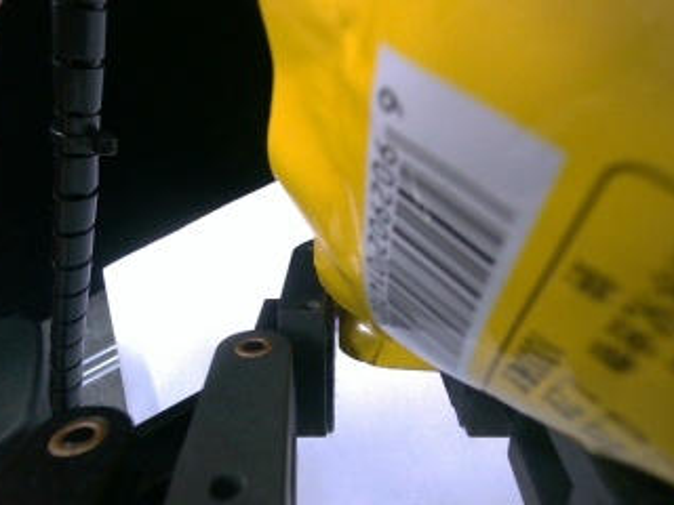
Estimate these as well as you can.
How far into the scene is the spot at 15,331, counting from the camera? 23.2 cm
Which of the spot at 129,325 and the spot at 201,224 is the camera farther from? The spot at 201,224
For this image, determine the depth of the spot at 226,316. 28.2 cm
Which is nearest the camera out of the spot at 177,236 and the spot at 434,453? The spot at 434,453
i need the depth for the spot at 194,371 26.0 cm
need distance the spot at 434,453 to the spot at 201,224 23.9 cm
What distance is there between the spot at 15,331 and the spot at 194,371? 9.0 cm
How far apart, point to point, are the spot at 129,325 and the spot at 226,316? 6.8 cm
